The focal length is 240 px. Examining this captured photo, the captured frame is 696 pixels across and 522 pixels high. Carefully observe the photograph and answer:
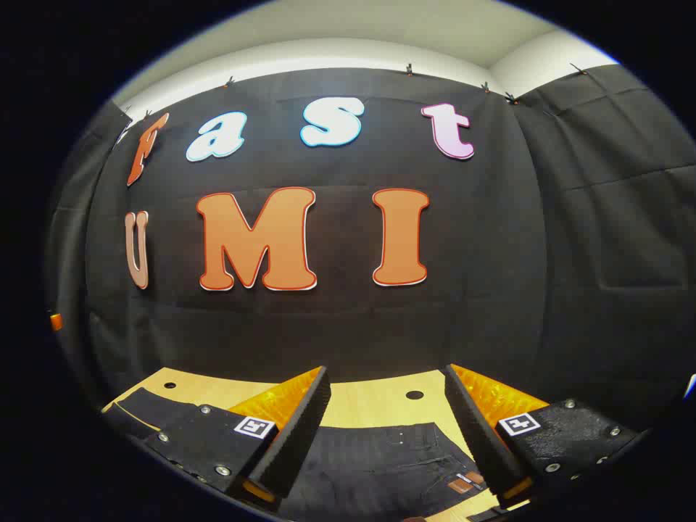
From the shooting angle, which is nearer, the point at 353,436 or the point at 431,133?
the point at 353,436

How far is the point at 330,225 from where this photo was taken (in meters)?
0.602

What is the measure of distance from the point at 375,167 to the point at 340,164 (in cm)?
10.7

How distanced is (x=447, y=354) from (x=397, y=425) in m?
0.379

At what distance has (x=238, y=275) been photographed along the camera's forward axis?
1.881ft

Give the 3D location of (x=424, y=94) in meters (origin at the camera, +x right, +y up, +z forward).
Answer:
(0.287, 0.818, 0.709)

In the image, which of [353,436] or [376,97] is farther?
[376,97]

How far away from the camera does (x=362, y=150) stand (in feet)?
2.078

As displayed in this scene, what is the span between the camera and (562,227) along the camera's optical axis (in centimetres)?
62.7

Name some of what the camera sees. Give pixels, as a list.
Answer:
- jeans (388, 464)

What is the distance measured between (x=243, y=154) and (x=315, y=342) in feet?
2.089

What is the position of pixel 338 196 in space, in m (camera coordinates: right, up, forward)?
(-0.028, 0.196, 0.607)

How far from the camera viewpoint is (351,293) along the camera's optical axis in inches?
24.65

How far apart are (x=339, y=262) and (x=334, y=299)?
0.114 m

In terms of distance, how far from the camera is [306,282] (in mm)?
600

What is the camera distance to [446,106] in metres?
0.725

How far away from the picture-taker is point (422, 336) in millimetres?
684

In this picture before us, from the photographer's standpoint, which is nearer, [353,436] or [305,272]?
[353,436]
